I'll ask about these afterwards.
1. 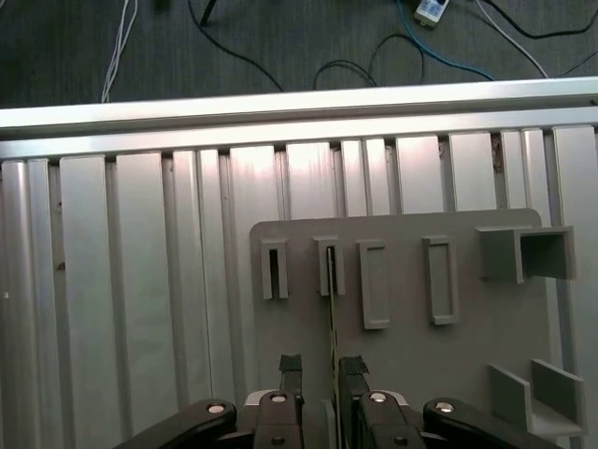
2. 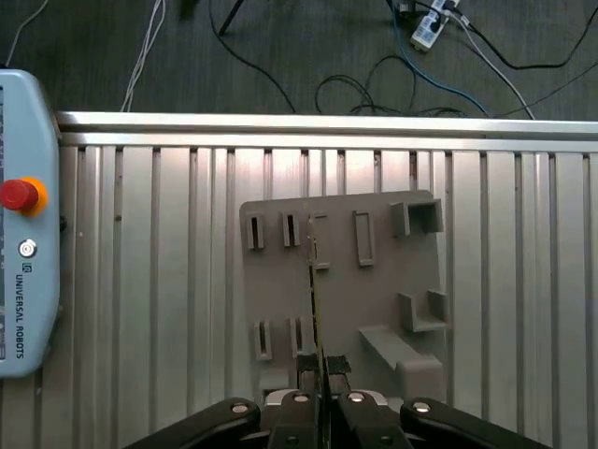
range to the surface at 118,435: 38.4 cm.
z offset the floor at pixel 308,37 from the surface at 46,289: 91.3 cm.
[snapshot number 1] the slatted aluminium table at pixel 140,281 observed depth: 25.8 cm.
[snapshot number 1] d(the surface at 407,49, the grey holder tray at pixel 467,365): 111.9 cm.
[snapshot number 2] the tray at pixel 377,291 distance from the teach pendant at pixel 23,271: 34.9 cm.
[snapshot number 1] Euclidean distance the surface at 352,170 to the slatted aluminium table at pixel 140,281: 16.9 cm.
